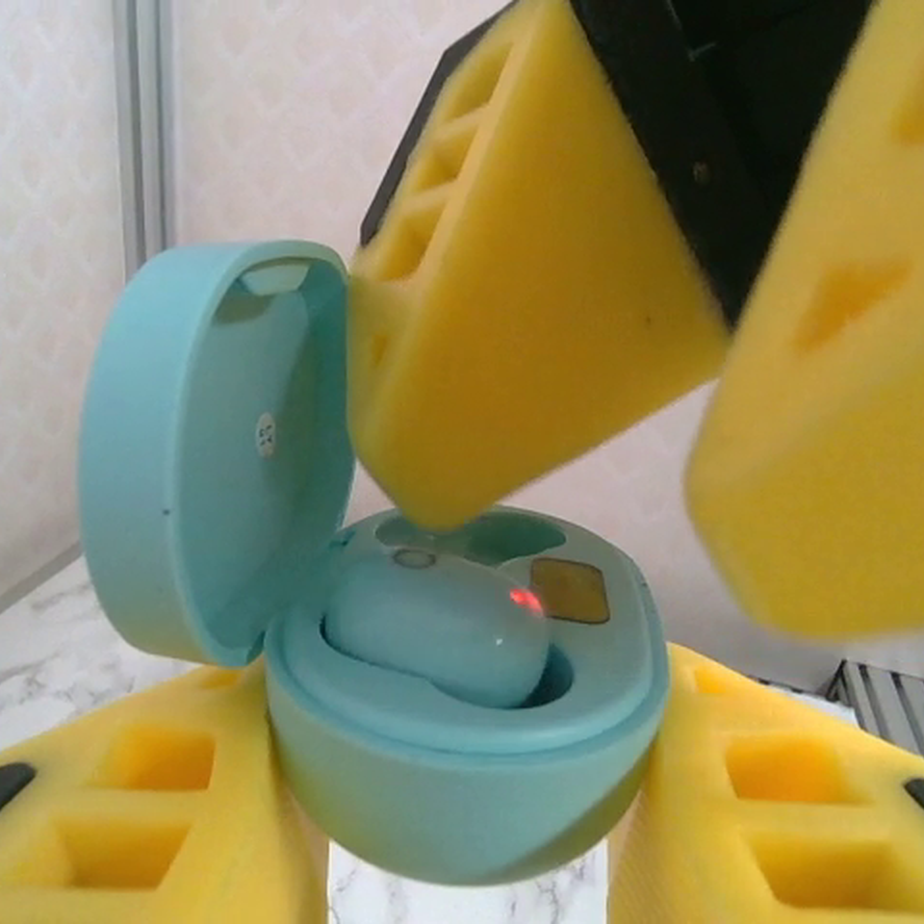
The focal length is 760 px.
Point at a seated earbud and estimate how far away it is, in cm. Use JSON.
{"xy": [445, 620], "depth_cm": 6.5}
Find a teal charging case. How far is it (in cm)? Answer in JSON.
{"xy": [218, 462], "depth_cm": 7.3}
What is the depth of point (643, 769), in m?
0.066
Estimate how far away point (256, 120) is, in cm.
66.2
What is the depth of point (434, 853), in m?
0.062
